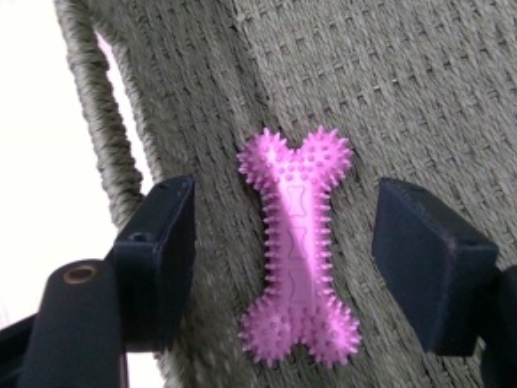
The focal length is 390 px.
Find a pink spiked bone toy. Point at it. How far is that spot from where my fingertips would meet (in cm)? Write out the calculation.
Where the fingertips would meet: pixel (277, 197), depth ≈ 11.2 cm
Pink spiked bone toy: pixel (298, 247), depth ≈ 18.8 cm
Ahead = object depth - fingertip depth = 18.8 - 11.2 = 7.6 cm
Right of the fingertips ≈ 1.6 cm
Down from the fingertips ≈ 2.9 cm
Distance = sqrt(ahead^2 + right^2 + down^2) = sqrt(7.6^2 + 1.6^2 + 2.9^2) = 8.3 cm
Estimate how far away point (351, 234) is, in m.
0.214
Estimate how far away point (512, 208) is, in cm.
20.4
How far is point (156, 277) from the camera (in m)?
0.071
